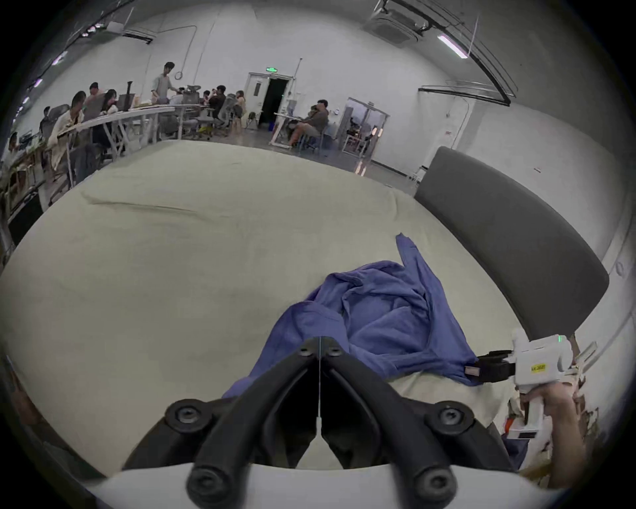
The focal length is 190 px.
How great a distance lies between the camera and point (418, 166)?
690.3 cm

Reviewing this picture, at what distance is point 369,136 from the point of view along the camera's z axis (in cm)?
606.5

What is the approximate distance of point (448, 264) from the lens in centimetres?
62.3

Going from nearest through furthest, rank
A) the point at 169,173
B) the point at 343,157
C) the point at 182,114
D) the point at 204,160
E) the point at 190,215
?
1. the point at 190,215
2. the point at 169,173
3. the point at 204,160
4. the point at 182,114
5. the point at 343,157

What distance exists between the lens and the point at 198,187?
0.49 metres

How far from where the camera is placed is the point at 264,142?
3865 millimetres

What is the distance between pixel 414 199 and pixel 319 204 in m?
1.06

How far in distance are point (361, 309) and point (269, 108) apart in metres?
7.12

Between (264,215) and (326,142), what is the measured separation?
5849mm

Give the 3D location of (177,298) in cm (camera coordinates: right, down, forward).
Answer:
(-21.5, 6.7, 23.2)

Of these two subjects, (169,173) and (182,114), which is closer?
(169,173)

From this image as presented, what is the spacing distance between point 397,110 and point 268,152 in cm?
723.8

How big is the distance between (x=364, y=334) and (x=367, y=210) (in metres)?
0.57

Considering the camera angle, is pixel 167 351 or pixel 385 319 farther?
pixel 385 319

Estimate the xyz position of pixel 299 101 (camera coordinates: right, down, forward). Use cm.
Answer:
(-62.0, -515.1, 497.1)

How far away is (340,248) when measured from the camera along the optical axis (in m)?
0.47

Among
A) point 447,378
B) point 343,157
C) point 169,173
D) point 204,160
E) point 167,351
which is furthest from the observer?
point 343,157

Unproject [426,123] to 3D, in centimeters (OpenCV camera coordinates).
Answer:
(439.3, -534.1, 562.9)

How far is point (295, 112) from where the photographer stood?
522.1 centimetres

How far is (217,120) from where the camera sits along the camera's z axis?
3091 mm

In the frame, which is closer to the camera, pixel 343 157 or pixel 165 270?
pixel 165 270

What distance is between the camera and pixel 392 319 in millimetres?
302

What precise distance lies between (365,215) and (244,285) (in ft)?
1.75
